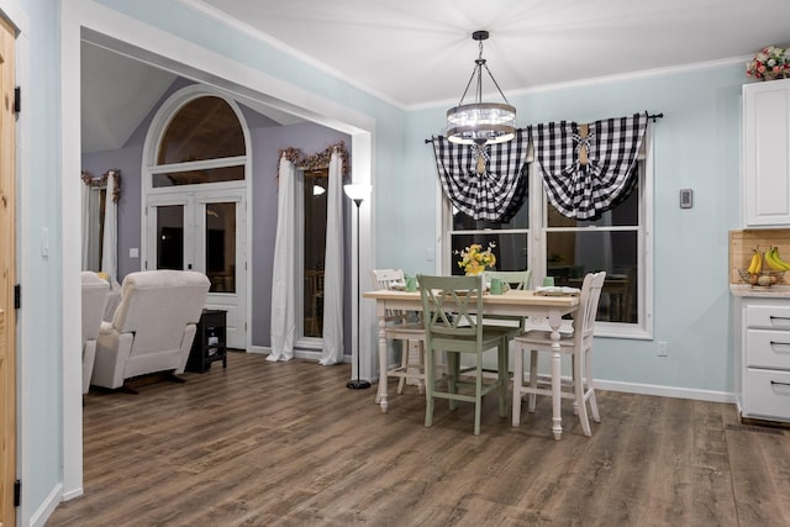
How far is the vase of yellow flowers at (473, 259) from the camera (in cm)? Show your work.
Edge pixels: (457, 262), (496, 262)
True size ~ 28.4 cm
Apparent size = 496 - 457 = 39 px
Focal length ~ 600 px
Depth = focal length * true size / apparent size = 600 * 28.4 / 39 = 436.9 cm
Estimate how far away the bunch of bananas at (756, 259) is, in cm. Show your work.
Edge pixels: (759, 249), (751, 274)
True size ~ 19.5 cm
Apparent size = sqrt((759 - 751)**2 + (274 - 249)**2) = 26 px
Depth = focal length * true size / apparent size = 600 * 19.5 / 26 = 450.0 cm
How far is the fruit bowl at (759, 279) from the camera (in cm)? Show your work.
Edge pixels: (738, 273), (785, 274)
True size ~ 33.9 cm
Apparent size = sqrt((785 - 738)**2 + (274 - 273)**2) = 47 px
Depth = focal length * true size / apparent size = 600 * 33.9 / 47 = 432.8 cm
